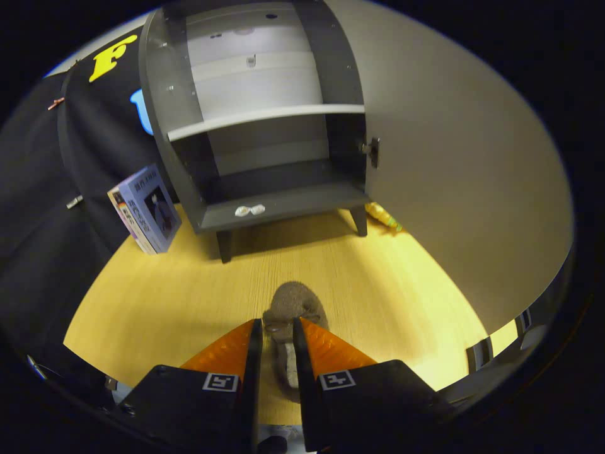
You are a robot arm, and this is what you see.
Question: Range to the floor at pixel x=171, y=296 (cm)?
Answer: 34.0 cm from the camera.

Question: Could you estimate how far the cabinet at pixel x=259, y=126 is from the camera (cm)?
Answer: About 50.0 cm.

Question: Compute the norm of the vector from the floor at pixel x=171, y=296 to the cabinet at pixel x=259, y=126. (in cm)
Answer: approx 53.5 cm

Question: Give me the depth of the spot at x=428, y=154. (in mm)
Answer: Roughly 206 mm from the viewpoint.

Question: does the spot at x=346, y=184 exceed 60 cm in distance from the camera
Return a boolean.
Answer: false

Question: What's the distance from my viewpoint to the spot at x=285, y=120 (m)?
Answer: Somewhere near 0.506 m.

